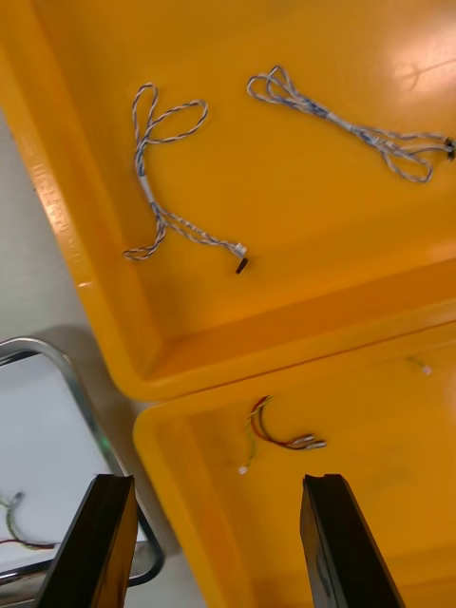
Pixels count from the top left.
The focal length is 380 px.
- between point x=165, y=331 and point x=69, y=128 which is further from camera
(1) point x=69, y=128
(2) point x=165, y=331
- 2
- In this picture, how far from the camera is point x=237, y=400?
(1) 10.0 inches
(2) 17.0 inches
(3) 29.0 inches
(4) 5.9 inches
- 1
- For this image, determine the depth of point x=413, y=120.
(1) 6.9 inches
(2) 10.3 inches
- 2
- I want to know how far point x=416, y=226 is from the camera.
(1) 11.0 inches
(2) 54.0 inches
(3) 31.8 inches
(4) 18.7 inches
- 1
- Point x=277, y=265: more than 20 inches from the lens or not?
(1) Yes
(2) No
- 2
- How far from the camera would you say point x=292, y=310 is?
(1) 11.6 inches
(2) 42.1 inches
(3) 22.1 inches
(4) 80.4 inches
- 1
